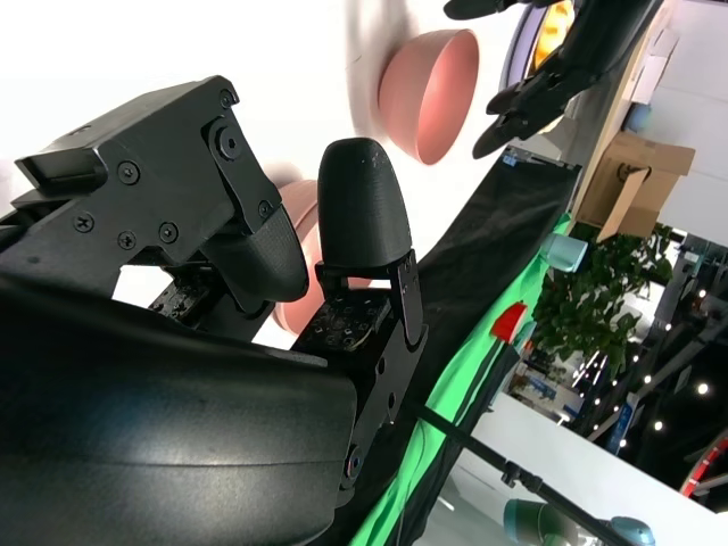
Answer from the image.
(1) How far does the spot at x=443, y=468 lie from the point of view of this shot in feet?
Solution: 3.8
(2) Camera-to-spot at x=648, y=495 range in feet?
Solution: 5.2
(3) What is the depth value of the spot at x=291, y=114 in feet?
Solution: 1.0
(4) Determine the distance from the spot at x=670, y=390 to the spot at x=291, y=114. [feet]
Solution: 18.0
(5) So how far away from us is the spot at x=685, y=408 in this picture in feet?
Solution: 14.7
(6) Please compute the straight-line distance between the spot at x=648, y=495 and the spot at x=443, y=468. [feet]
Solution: 3.2
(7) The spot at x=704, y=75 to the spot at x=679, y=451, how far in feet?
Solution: 14.0
